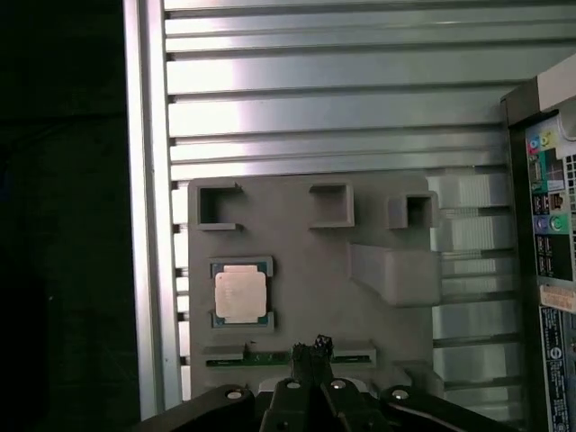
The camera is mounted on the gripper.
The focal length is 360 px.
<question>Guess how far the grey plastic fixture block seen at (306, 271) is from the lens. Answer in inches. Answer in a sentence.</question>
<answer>The estimated depth of the grey plastic fixture block seen at (306, 271) from the camera is 12.6 inches.</answer>
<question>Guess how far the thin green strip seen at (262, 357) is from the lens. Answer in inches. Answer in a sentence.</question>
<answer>The estimated depth of the thin green strip seen at (262, 357) from the camera is 12.1 inches.</answer>
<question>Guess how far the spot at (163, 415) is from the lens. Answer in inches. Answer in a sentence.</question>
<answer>The estimated depth of the spot at (163, 415) from the camera is 3.7 inches.</answer>
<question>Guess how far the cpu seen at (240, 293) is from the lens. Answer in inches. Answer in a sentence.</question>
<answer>The estimated depth of the cpu seen at (240, 293) from the camera is 11.9 inches.</answer>
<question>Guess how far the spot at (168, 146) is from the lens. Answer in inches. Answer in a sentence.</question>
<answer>The estimated depth of the spot at (168, 146) from the camera is 12.9 inches.</answer>
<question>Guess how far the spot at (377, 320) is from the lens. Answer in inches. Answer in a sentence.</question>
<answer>The estimated depth of the spot at (377, 320) from the camera is 12.6 inches.</answer>
